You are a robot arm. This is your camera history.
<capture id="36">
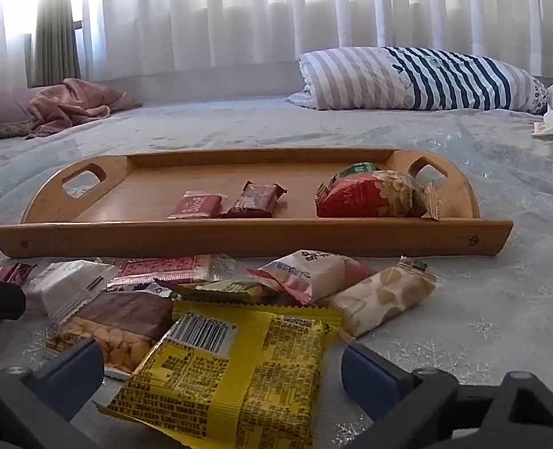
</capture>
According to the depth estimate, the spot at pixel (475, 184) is sixteen inches from the camera.
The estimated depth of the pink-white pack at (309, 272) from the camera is eight inches.
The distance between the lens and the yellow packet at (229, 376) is six inches.
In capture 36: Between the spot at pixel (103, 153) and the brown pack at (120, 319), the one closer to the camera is the brown pack at (120, 319).
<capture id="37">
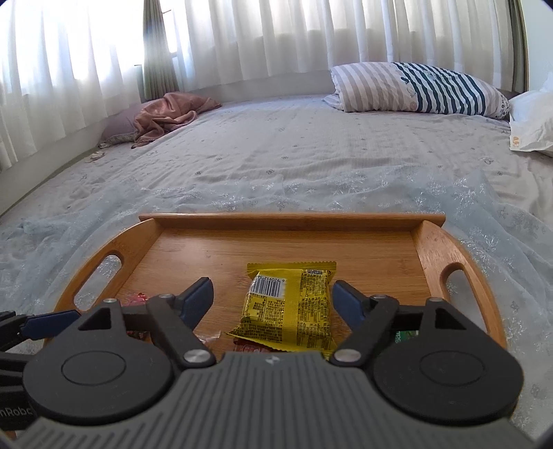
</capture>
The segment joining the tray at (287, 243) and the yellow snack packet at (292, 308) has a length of four inches.
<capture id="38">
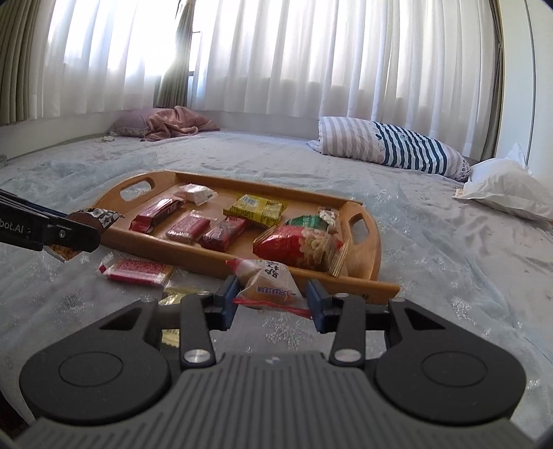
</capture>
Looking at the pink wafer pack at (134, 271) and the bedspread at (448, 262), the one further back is the bedspread.
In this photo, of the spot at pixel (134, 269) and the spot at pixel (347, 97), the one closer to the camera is the spot at pixel (134, 269).
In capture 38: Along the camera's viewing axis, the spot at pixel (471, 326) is seven inches out.
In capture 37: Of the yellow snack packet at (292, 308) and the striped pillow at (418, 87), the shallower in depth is the yellow snack packet.
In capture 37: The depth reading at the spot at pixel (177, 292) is nine inches.
